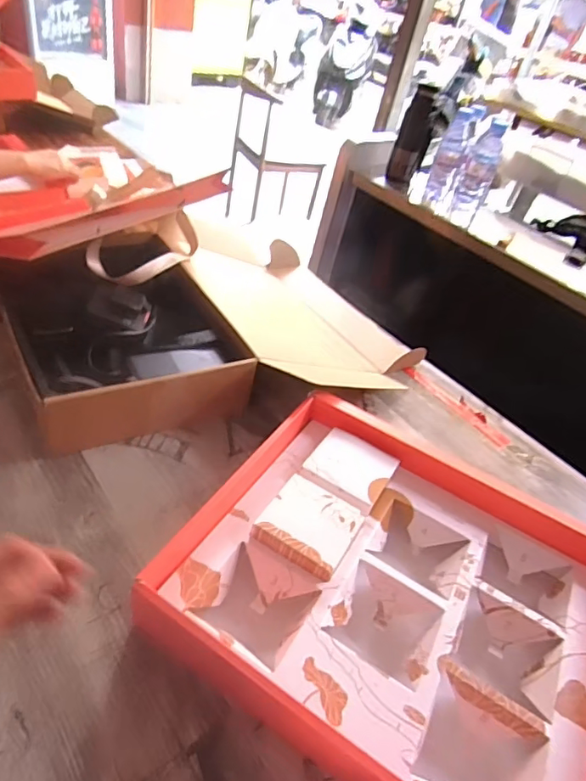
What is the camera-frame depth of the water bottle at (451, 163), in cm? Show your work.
Edge pixels: (470, 108), (427, 207)
Physical size parallel to the image plane ≈ 24.0 cm
Apparent size = √((470 - 427)² + (207 - 108)²) = 108 px
Focal length ≈ 510 px
Distance = focal length · physical size / apparent size = 510 · 24.0 / 108 = 113.3 cm
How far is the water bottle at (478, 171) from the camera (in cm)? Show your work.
Edge pixels: (504, 115), (455, 223)
Physical size parallel to the image plane ≈ 25.8 cm
Apparent size = √((504 - 455)² + (223 - 115)²) = 119 px
Distance = focal length · physical size / apparent size = 510 · 25.8 / 119 = 110.6 cm
